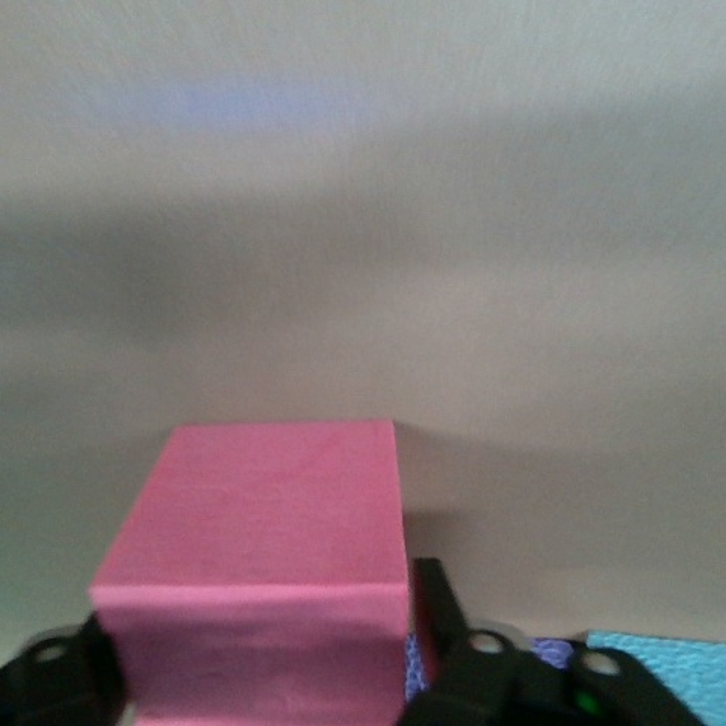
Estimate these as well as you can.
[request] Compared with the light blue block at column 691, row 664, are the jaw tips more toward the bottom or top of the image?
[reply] top
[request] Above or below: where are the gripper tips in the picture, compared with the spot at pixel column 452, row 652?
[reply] above
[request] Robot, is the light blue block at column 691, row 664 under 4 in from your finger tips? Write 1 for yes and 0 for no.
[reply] 0
